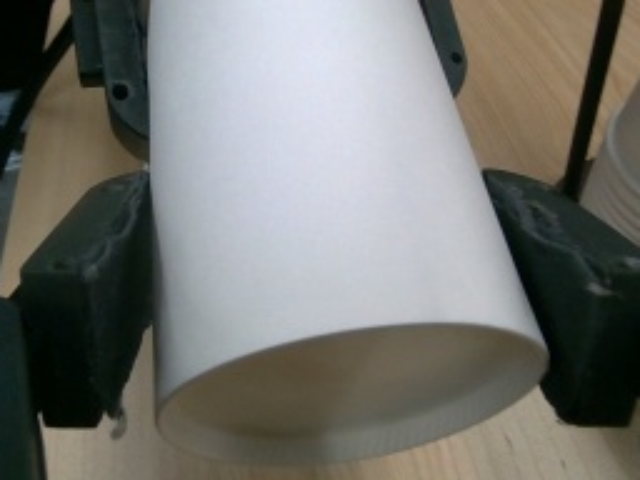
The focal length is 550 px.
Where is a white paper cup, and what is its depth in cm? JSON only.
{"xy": [348, 336], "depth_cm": 6.2}
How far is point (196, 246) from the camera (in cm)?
7.3
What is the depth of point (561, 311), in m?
0.07
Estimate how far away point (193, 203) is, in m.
0.08
